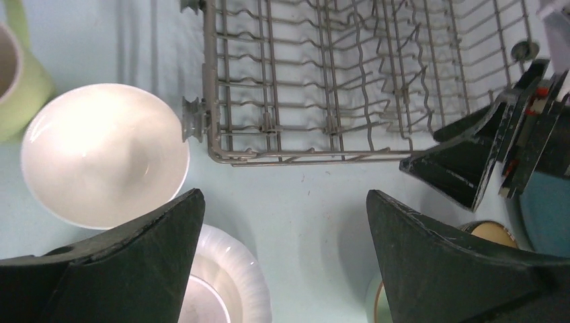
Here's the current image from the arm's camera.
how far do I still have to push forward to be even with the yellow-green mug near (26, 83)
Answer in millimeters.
80 millimeters
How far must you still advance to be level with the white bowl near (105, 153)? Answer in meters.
0.104 meters
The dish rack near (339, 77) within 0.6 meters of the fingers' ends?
yes
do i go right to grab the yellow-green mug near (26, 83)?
no
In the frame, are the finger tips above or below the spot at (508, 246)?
above
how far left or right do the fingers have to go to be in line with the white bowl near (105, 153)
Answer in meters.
left by 0.173 meters
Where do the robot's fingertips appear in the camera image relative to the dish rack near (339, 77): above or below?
below
